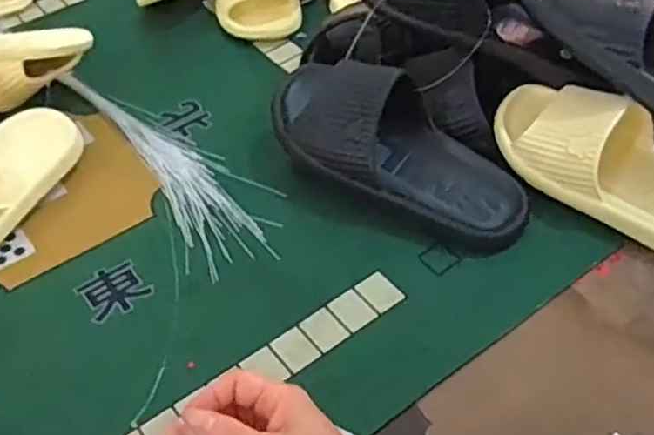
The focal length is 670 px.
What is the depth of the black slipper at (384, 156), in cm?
61.6
